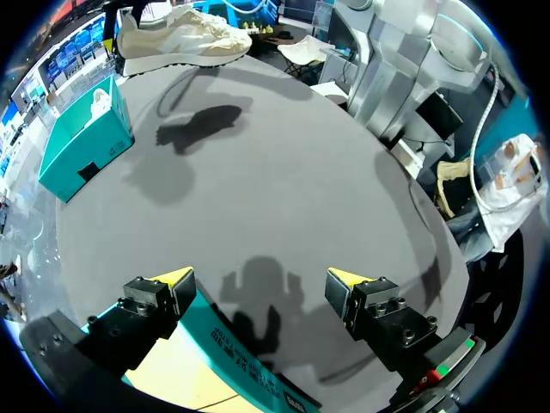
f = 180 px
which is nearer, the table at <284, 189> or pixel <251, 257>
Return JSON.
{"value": "pixel <251, 257>"}
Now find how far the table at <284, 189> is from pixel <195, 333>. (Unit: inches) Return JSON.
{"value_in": 11.6}
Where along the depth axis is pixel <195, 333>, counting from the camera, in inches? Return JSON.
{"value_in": 5.5}
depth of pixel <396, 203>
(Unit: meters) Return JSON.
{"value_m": 0.381}
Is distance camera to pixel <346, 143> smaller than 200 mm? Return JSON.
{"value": false}
